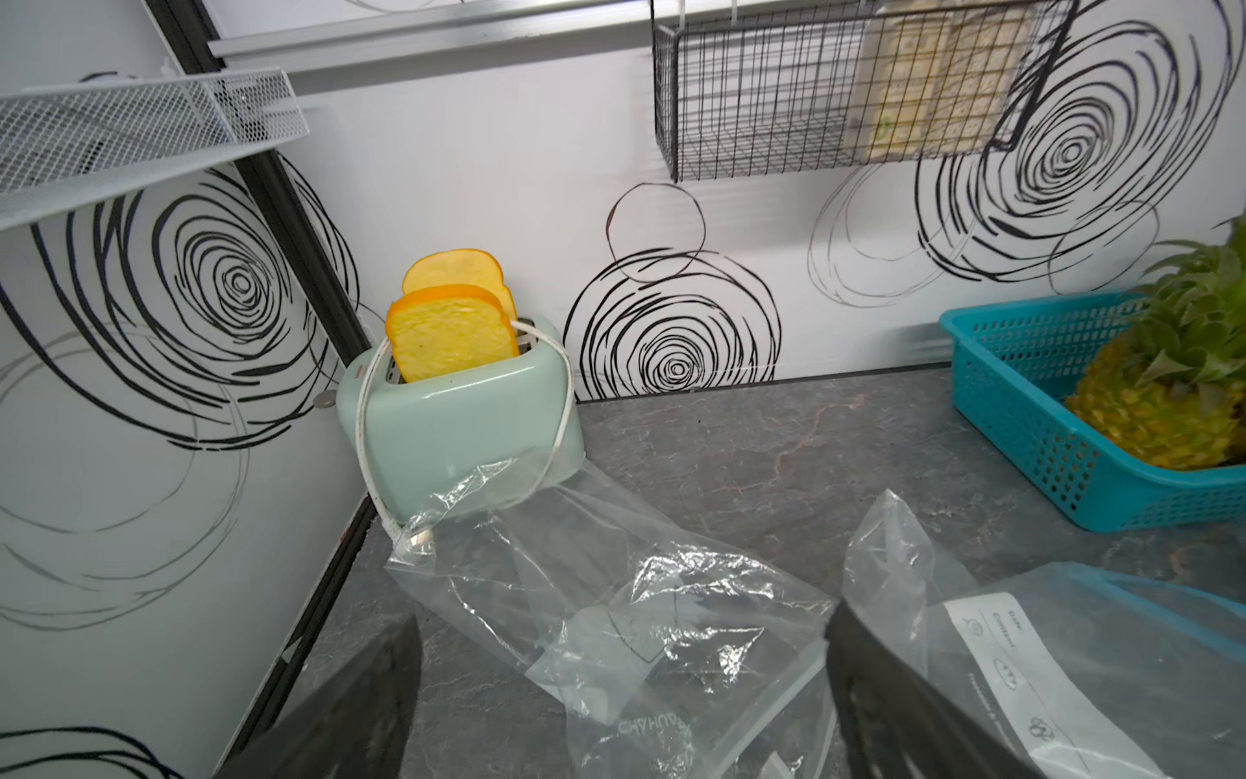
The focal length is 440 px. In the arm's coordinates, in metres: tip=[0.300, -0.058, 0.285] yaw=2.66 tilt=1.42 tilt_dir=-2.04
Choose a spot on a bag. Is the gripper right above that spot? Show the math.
Bag: at (668, 634)
Spot straight below the gripper: below the picture
Error right in the picture ≈ 0.022 m
Error up in the picture ≈ 0.118 m
Picture right, in the arm's axes = (cos(yaw), sin(yaw)) = (cos(2.66), sin(2.66)) = (-0.886, 0.463)
Picture up, in the arm's axes = (-sin(yaw), cos(yaw)) = (-0.463, -0.886)
Move = error right × picture right + error up × picture up = 0.022 × (-0.886, 0.463) + 0.118 × (-0.463, -0.886) = (-0.074, -0.094) m
Goal = tip + move = (0.300, -0.058) + (-0.074, -0.094) = (0.226, -0.152) m
Distance to move = √((-0.074)² + (-0.094)²) = 0.120 m
Lined up (within 0.02 m)? 0.120 ≥ 0.02, so no
